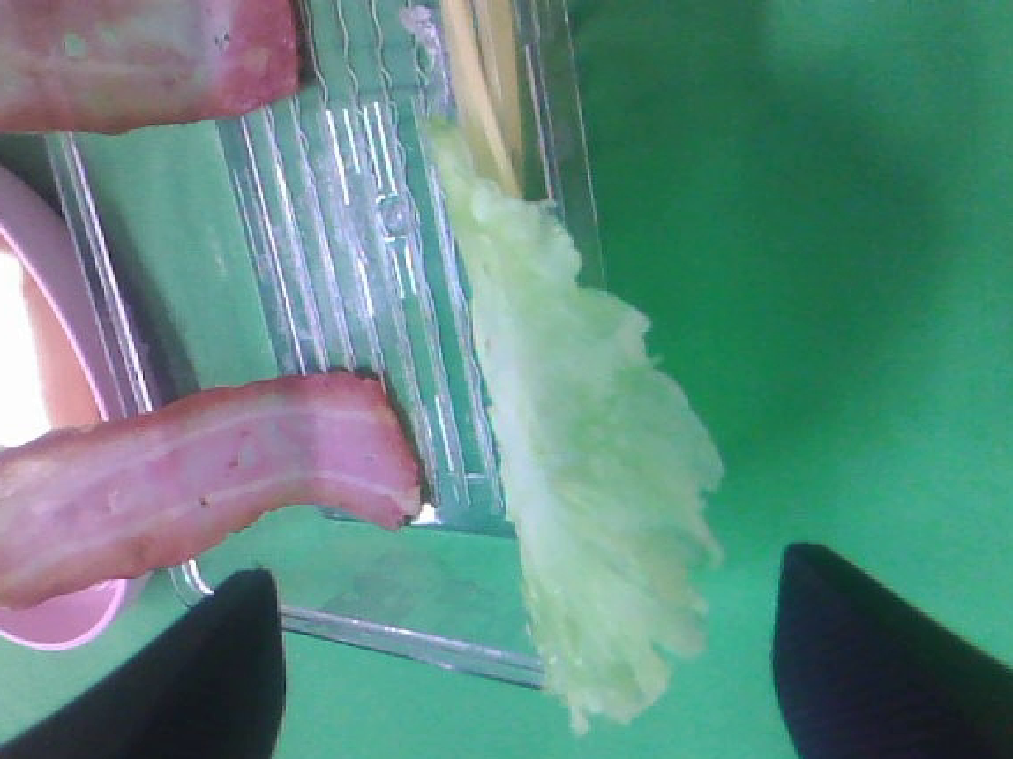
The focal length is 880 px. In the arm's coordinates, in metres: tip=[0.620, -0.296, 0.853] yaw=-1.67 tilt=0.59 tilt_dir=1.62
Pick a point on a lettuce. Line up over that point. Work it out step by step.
Lettuce: pixel (607, 458)
Spot straight below the gripper: (627, 498)
Gap right in the picture ≈ -0.005 m
Gap up in the picture ≈ 0.007 m
Picture right, in the arm's axes = (cos(yaw), sin(yaw)) = (cos(-1.67), sin(-1.67)) = (-0.099, -0.995)
Picture up, in the arm's axes = (-sin(yaw), cos(yaw)) = (0.995, -0.099)
Move = gap right * picture right + gap up * picture up = -0.005 * (-0.099, -0.995) + 0.007 * (0.995, -0.099) = (0.007, 0.004) m
New position = tip + move = (0.620, -0.296) + (0.007, 0.004) = (0.627, -0.292) m
Distance to move = sqrt(0.007^2 + 0.004^2) = 0.008 m
Lined up before moving (within 0.02 m)? 0.008 < 0.02, so yes
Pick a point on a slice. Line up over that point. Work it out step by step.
Slice: pixel (75, 511)
Spot straight below the gripper: (627, 498)
Gap right in the picture ≈ -0.147 m
Gap up in the picture ≈ -0.048 m
Picture right, in the arm's axes = (cos(yaw), sin(yaw)) = (cos(-1.67), sin(-1.67)) = (-0.099, -0.995)
Picture up, in the arm's axes = (-sin(yaw), cos(yaw)) = (0.995, -0.099)
Move = gap right * picture right + gap up * picture up = -0.147 * (-0.099, -0.995) + (-0.048) * (0.995, -0.099) = (-0.033, 0.151) m
New position = tip + move = (0.620, -0.296) + (-0.033, 0.151) = (0.587, -0.145) m
Distance to move = sqrt((-0.033)^2 + 0.151^2) = 0.155 m
Lined up before moving (within 0.02 m)? 0.155 >= 0.02, so no
